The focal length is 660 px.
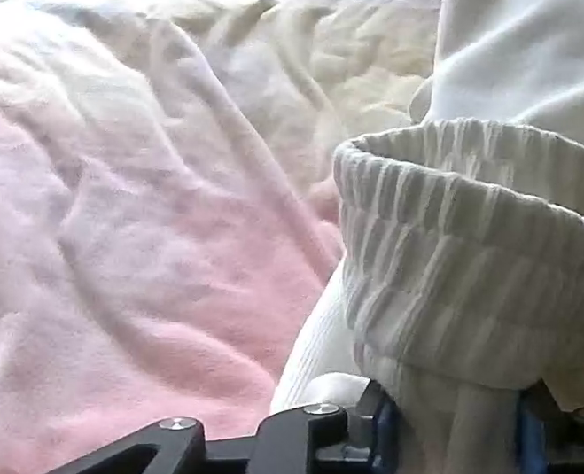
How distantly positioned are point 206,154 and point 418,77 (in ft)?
0.62

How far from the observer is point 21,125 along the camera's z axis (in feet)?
1.22

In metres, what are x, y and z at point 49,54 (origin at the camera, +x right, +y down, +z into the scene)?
(-0.177, -0.123, 0.433)

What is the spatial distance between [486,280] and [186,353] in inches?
7.04

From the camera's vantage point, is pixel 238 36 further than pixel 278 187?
Yes

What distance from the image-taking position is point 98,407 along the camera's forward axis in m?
0.24

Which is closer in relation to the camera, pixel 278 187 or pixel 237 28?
pixel 278 187

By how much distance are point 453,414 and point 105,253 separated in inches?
8.57

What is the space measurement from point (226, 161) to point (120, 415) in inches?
7.07

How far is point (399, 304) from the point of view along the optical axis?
123 mm

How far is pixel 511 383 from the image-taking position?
4.57 inches

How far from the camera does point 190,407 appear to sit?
243 mm

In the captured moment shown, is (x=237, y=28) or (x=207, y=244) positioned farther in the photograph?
(x=237, y=28)

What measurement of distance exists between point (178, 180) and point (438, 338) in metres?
0.26

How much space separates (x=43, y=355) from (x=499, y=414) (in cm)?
19.1

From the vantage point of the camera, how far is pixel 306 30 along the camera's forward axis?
51.6cm

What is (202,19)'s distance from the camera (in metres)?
0.49

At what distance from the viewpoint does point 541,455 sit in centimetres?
9.6

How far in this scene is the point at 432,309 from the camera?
11.9cm

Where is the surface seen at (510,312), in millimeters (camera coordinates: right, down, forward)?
(39, 14, 114)

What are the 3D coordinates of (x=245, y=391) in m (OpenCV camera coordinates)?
(-0.019, 0.060, 0.254)
